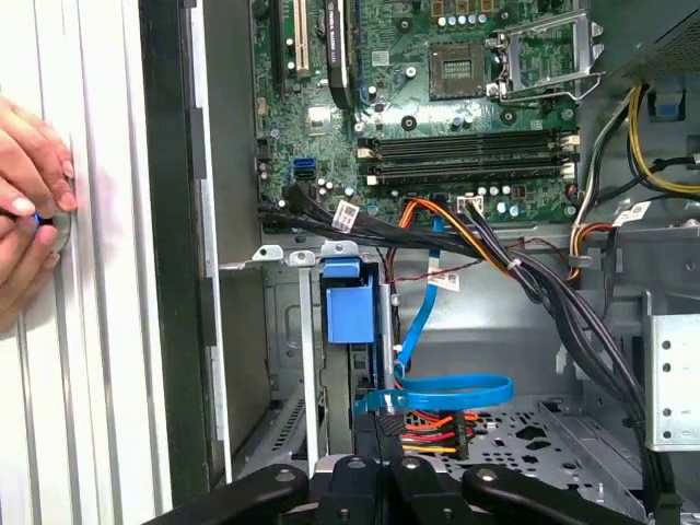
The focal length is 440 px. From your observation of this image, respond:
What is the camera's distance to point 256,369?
326 mm

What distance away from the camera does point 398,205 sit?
0.335 meters

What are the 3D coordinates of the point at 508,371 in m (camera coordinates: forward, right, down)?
(0.357, 0.133, 0.086)

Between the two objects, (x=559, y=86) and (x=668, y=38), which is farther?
(x=559, y=86)

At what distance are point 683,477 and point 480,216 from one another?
0.585 ft

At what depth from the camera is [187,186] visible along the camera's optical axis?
0.192 meters

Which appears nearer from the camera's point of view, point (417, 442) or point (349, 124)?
point (417, 442)

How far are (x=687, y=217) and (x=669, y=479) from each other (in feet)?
0.665

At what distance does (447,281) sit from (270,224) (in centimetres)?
14.2

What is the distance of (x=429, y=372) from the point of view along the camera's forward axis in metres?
0.363

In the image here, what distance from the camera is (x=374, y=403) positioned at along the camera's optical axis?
19.9 cm

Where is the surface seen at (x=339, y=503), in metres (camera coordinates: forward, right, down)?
(0.097, -0.002, 0.053)

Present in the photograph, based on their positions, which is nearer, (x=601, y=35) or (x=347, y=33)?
(x=347, y=33)

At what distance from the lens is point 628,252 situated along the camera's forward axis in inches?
10.38

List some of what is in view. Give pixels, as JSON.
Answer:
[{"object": "blue data cable", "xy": [448, 388]}]

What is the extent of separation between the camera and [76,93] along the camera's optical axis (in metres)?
0.379

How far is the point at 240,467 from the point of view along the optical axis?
0.239 meters

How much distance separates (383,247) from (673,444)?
180 mm
